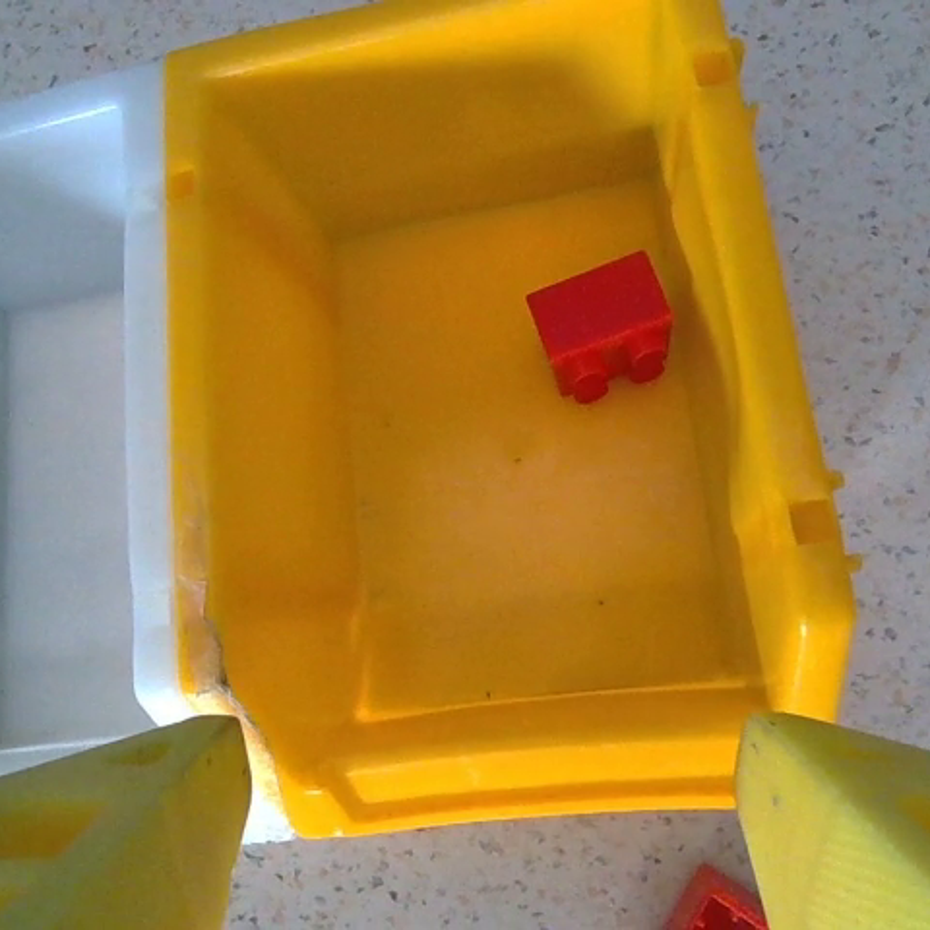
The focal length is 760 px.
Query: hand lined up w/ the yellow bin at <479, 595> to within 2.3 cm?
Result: No.
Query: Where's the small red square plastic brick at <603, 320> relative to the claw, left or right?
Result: Right.
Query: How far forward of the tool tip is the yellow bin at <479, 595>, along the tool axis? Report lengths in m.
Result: 0.105 m.
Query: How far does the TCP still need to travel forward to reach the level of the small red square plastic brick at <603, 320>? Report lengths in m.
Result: 0.114 m.
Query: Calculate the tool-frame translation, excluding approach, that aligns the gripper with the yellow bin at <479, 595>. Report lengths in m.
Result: 0.002 m to the left, 0.051 m down.
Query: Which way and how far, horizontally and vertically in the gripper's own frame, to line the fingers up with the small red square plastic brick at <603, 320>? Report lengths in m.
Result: 0.028 m to the right, 0.024 m up.
